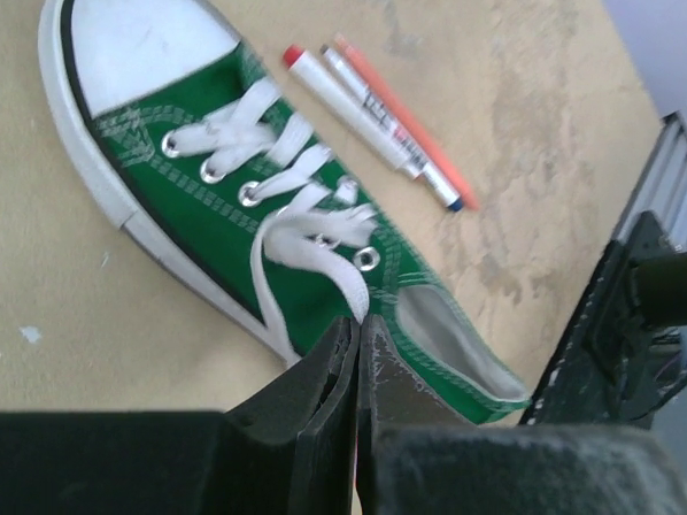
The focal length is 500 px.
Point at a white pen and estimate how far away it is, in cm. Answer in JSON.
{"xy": [337, 61], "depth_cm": 28.7}
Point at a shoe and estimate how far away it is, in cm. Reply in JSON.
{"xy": [211, 175], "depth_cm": 18.9}
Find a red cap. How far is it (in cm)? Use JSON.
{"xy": [292, 52], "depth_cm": 26.7}
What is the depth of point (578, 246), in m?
0.422
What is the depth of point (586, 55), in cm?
50.9
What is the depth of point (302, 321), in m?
0.196
